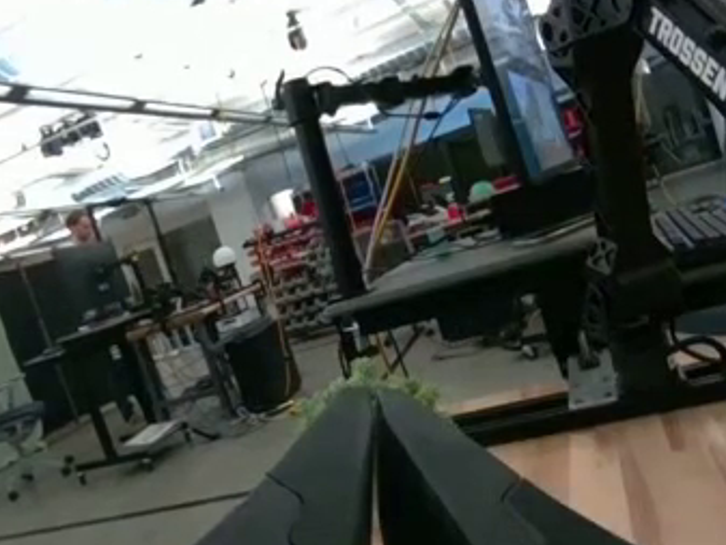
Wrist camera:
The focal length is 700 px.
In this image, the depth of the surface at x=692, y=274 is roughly 97 cm.
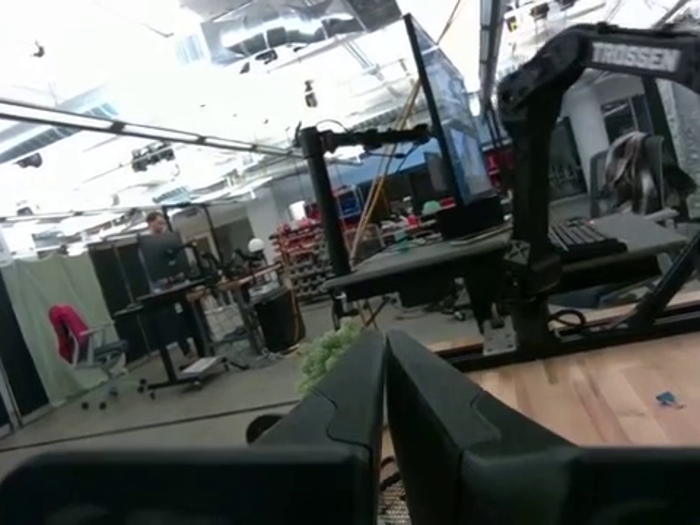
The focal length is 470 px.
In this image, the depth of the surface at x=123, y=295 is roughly 451 cm.
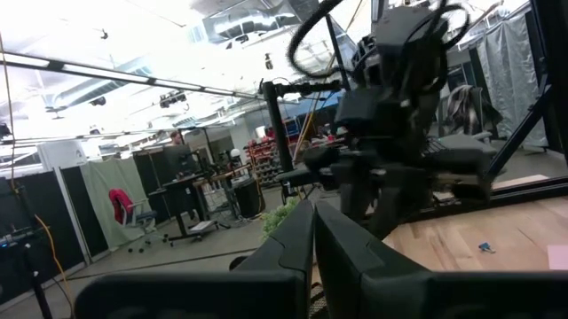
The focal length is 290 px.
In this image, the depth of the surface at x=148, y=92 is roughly 465 cm.
